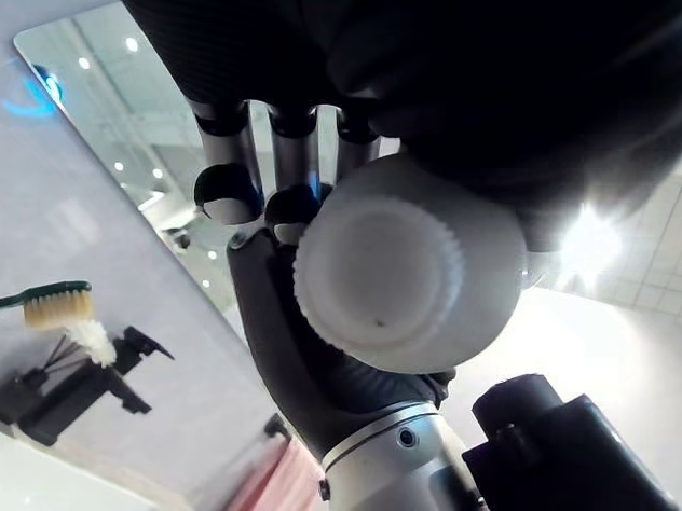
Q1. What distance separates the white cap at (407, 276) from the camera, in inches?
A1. 2.8 inches

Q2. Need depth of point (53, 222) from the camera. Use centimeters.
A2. 49.5 centimeters

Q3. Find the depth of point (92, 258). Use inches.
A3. 21.3 inches

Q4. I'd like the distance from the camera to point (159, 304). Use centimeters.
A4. 63.2 centimeters

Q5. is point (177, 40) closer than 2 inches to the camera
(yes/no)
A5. no

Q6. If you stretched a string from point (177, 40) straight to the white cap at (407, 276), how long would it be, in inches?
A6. 2.9 inches

